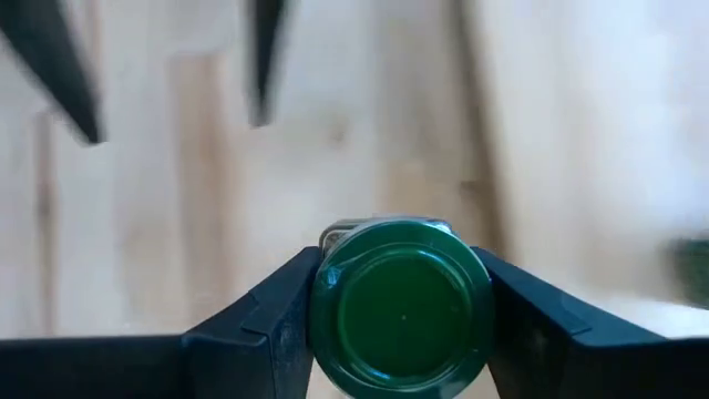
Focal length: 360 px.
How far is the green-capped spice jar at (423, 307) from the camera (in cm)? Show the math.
True size ≈ 4.1 cm
Edge pixels: (310, 307), (493, 307)
Apparent size = 493 - 310 = 183 px
Distance from the camera = focal length · true size / apparent size = 360 · 4.1 / 183 = 8.1 cm
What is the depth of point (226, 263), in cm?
23.9
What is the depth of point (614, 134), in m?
0.231
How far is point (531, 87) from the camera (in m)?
0.229
